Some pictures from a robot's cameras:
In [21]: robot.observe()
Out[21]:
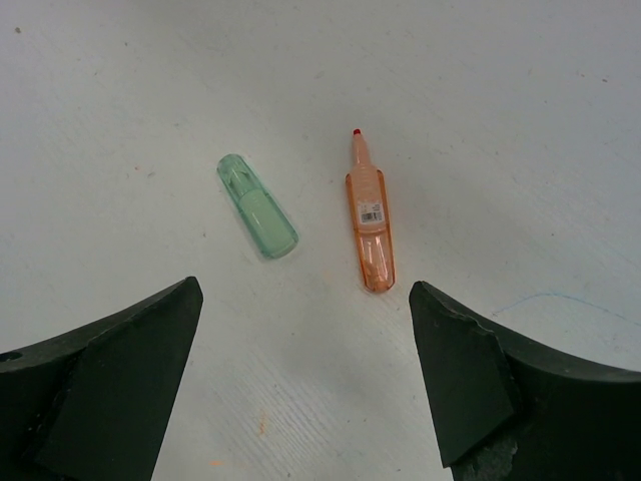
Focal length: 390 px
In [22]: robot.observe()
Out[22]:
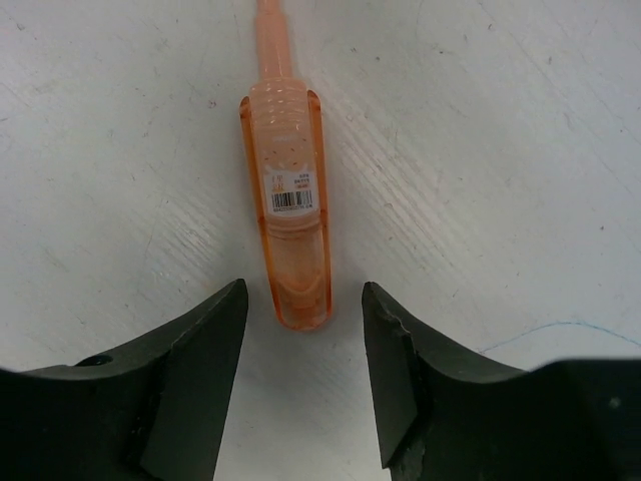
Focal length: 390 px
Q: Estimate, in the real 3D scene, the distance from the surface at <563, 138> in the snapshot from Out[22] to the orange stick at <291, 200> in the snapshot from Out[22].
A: Looks like 10.3 cm.
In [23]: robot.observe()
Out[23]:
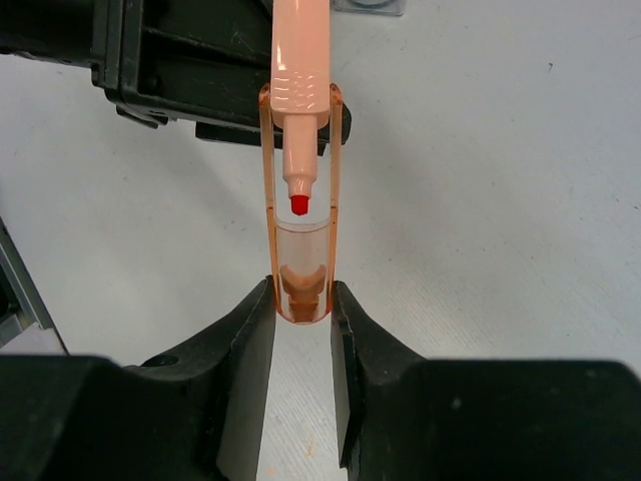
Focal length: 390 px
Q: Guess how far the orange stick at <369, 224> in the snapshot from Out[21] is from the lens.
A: About 26.0 cm.
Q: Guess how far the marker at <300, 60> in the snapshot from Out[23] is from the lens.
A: It's 11.9 cm away.
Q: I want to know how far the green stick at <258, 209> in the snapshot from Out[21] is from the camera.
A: It's 27.4 cm away.
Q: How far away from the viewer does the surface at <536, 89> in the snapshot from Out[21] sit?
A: Around 28.5 cm.
